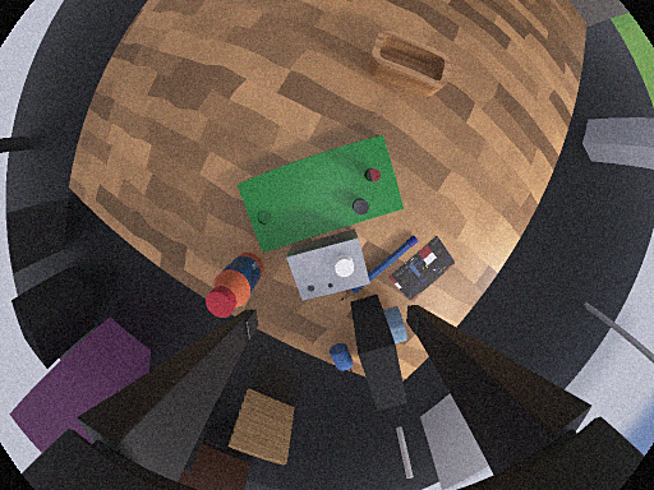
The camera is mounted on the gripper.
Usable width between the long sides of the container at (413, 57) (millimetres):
36
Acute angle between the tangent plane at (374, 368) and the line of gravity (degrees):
90
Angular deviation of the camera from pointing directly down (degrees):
17
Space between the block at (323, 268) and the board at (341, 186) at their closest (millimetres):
6
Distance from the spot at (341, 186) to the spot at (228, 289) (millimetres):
165
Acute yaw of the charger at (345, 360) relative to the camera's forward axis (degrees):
22
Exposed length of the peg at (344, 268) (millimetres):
15
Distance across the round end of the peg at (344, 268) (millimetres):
20
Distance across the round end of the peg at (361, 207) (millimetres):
17
